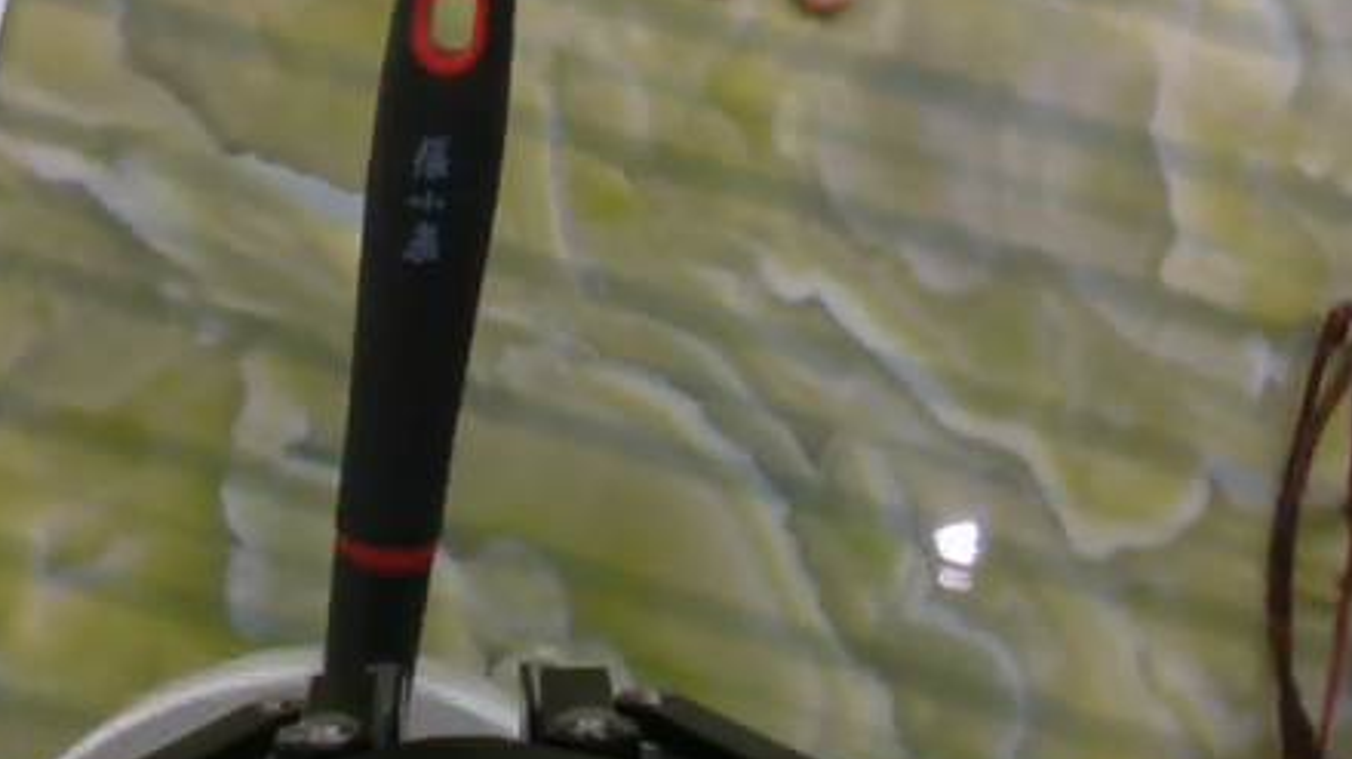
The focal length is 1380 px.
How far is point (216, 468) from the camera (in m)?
0.401
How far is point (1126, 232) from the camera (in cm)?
39.8
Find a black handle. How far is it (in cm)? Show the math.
Position in the image: (447, 84)
Edges: (359, 288), (478, 306)
Apparent size = sqrt((478 - 359)^2 + (306 - 288)^2) = 120 px
Physical size ≈ 2.4 cm
Distance from the camera = focal length * physical size / apparent size = 1380 * 2.4 / 120 = 27.6 cm
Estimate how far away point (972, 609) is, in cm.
39.8
